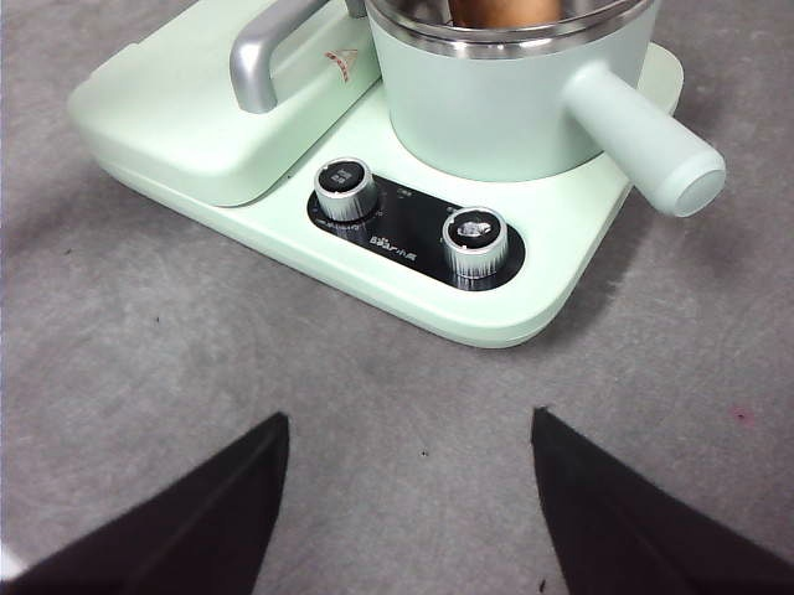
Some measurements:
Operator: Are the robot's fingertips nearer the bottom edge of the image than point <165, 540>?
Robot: No.
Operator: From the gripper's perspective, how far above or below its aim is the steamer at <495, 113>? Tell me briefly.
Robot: Target offset 2 inches up.
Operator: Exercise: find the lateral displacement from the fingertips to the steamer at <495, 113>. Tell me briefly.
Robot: 2 inches right, approximately.
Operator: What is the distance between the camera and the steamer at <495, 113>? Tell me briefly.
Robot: It's 11 inches away.
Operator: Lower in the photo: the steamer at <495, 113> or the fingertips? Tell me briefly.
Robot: The fingertips are lower in the photo.
